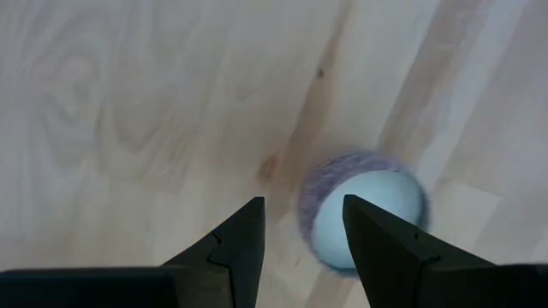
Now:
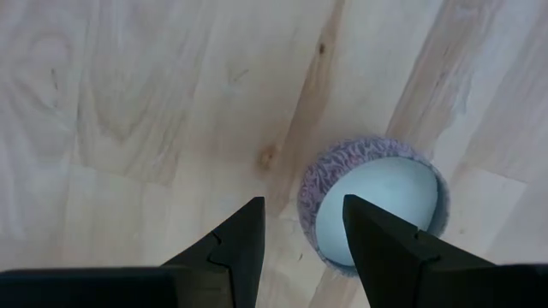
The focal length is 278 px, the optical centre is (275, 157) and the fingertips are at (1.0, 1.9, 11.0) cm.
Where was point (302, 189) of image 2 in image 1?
[300, 197]
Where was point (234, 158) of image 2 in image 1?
[237, 168]
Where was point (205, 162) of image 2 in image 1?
[211, 171]
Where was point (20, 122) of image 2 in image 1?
[44, 133]
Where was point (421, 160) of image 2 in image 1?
[407, 173]
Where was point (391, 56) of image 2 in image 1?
[381, 81]
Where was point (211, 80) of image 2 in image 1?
[221, 97]
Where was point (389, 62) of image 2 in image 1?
[379, 85]
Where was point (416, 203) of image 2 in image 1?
[403, 212]
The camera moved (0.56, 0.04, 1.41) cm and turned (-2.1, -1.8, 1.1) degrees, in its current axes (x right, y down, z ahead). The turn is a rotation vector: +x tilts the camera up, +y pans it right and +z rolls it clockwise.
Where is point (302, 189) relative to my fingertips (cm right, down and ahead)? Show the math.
Same point in image 1: (300, 197)
Lens distortion: small
Without the rotation = (300, 197) rotated by (2.1, 1.8, -1.1) degrees = (309, 186)
Disparity in x = 309 − 302 = 7 px, too small to triangulate
Depth ≈ 13.4 cm
Right of the camera = (x − centre x) × depth ÷ focal length = (302 − 275) × 13.4 ÷ 278 = 1.3 cm
Down from the camera = (y − centre y) × depth ÷ focal length = (189 − 157) × 13.4 ÷ 278 = 1.5 cm
Offset = (right, down, depth) − fingertips = (1.3, 1.5, 13.4) − (1.0, 1.9, 11.0) = (0.3, -0.4, 2.4) cm
Between the fingers? no
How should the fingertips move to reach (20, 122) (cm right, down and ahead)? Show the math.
Same point in image 1: (44, 133)
Lens distortion: small
Without the rotation = (44, 133) rotated by (2.1, 1.8, -1.1) degrees = (57, 128)
Disparity in x = 57 − 20 = 37 px
Pixels from centre = 57 − 275 = -218 px
Depth = (focal length × move right − pixels from centre × move ahead) ÷ disparity = (278 × 0.56 − (-218) × 1.41) ÷ 37 = (155.68 − (-307.38)) ÷ 37 = 463.06 ÷ 37 = 12.5 cm
Right of the camera ≈ -11.7 cm
Down from the camera ≈ -1.6 cm
Offset = (right, down, depth) − fingertips = (-11.7, -1.6, 12.5) − (1.0, 1.9, 11.0) = (-12.7, -3.5, 1.5) cm
Between the fingers? no
